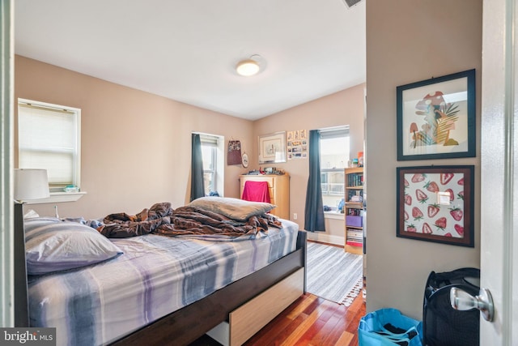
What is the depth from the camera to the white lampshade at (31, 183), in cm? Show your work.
Edge pixels: (14, 185), (49, 185)
Physical size across the line of sight ~ 27.9 cm
Size in the image = 49 - 14 = 35 px
Focal length ~ 220 px
Depth = focal length * physical size / size in the image = 220 * 27.9 / 35 = 175.4 cm
